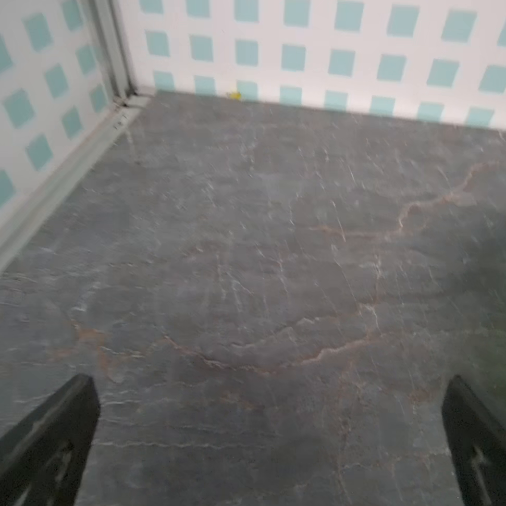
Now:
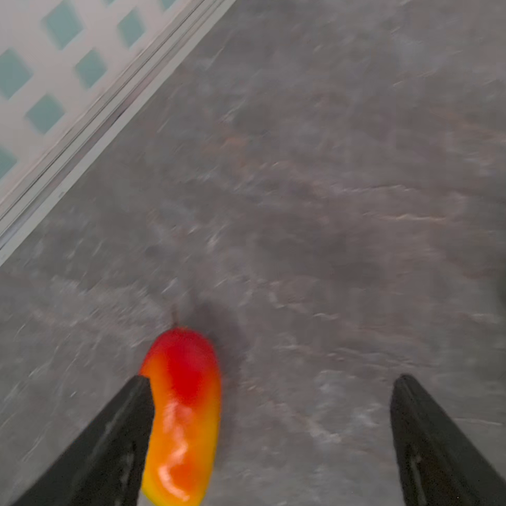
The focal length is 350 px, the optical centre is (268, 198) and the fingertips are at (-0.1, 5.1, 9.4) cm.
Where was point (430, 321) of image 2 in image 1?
[403, 487]
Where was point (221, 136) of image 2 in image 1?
[73, 334]
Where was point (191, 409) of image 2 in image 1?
out of view
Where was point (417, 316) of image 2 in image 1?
[386, 489]
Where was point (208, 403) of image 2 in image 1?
out of view
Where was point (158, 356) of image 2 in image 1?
out of view
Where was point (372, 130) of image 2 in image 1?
[258, 267]
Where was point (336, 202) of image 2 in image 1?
[240, 366]
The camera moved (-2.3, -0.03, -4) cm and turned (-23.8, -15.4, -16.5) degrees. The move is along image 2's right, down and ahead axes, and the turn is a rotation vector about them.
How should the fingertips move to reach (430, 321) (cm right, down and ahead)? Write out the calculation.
Match in image 1: (403, 487)
Lens distortion: small
Corrected for the turn = (403, 487) rotated by (23.8, 15.4, 16.5) degrees = (415, 347)
Disparity in y = 347 - 321 = 26 px
Pixels from centre = 347 - 198 = 149 px
Depth = (focal length * move down - pixels from centre * move ahead) / disparity = (350 * (-0.03) - 149 * (-4)) / 26 = (-10.5 - (-596)) / 26 = 585.5 / 26 = 22.5 cm
Right of the camera ~ 10.4 cm
Down from the camera ~ 7.4 cm
From the fingertips = (right, down, depth) - fingertips = (10.4, 7.4, 22.5) - (-0.1, 5.1, 9.4) = (10.5, 2.3, 13.1) cm
Between the fingers? no
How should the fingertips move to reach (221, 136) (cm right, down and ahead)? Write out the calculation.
Match in image 1: (73, 334)
Lens distortion: small
Corrected for the turn = (73, 334) rotated by (23.8, 15.4, 16.5) degrees = (181, 138)
Disparity in x = 181 - 221 = -40 px
Pixels from centre = 181 - 268 = -87 px
Depth = (focal length * move right - pixels from centre * move ahead) / disparity = (350 * (-2.3) - (-87) * (-4)) / (-40) = (-805 - 348) / (-40) = -1153 / (-40) = 28.8 cm
Right of the camera ~ -3.8 cm
Down from the camera ~ -4.7 cm
From the fingertips = (right, down, depth) - fingertips = (-3.8, -4.7, 28.8) - (-0.1, 5.1, 9.4) = (-3.7, -9.8, 19.4) cm
Between the fingers? no
